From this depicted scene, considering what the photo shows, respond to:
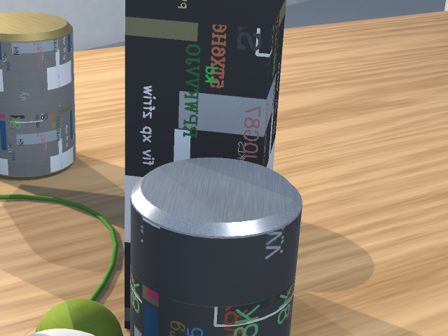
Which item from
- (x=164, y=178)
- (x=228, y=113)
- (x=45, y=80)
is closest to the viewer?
(x=164, y=178)

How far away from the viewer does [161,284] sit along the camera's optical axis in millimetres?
344

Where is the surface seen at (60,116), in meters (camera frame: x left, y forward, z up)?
(0.119, 0.608, 0.038)

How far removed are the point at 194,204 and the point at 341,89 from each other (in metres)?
0.54

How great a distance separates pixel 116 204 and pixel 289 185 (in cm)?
24.5

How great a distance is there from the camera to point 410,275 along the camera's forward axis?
51.6 centimetres

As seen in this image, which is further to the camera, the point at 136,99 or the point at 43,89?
the point at 43,89

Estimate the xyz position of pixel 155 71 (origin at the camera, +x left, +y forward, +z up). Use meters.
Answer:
(0.032, 0.389, 0.045)

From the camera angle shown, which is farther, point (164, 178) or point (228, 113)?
point (228, 113)

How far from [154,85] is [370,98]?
477mm

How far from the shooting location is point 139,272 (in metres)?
0.35

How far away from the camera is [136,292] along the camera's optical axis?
360 mm

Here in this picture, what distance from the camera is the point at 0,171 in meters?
0.61

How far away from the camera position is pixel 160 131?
40.0cm

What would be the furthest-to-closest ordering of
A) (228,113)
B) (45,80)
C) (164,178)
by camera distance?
1. (45,80)
2. (228,113)
3. (164,178)

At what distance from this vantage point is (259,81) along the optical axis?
1.254 ft

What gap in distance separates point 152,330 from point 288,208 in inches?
3.08

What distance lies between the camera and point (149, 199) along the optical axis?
13.59 inches

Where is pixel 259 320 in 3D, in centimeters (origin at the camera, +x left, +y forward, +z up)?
(-1.5, 35.0, -6.4)

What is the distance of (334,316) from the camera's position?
47.0cm

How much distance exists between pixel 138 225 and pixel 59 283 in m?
0.16

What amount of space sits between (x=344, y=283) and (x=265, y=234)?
184 mm

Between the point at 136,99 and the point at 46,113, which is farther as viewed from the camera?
the point at 46,113
